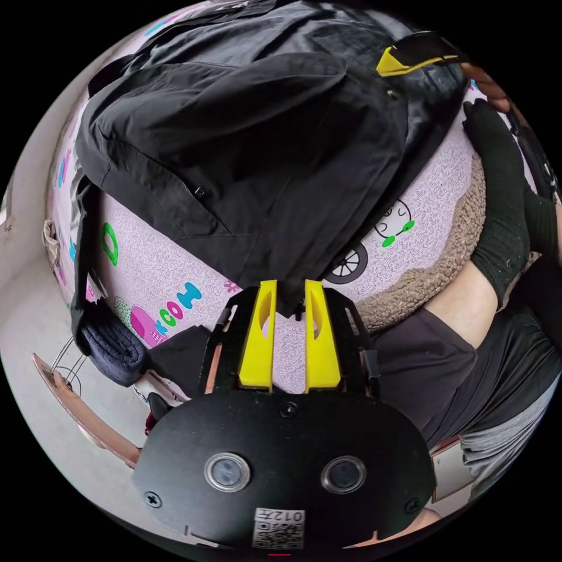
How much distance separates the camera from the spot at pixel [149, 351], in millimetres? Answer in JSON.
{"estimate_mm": 385}
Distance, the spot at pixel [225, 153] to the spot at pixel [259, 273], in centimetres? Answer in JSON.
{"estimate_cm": 15.6}
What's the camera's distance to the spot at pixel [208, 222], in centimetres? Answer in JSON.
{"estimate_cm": 18.9}
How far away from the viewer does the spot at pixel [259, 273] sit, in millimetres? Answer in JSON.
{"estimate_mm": 213}
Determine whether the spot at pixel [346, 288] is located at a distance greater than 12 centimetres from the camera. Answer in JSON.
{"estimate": true}
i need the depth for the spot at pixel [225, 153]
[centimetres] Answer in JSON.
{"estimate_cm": 14.6}
